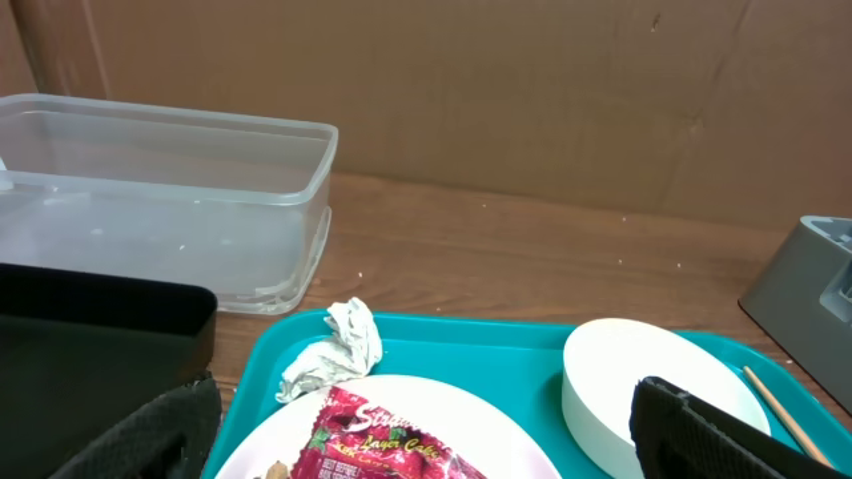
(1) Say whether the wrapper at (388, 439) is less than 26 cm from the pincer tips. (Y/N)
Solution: Y
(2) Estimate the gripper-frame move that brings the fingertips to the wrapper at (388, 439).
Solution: left by 1.8 cm, down by 10.5 cm and forward by 7.3 cm
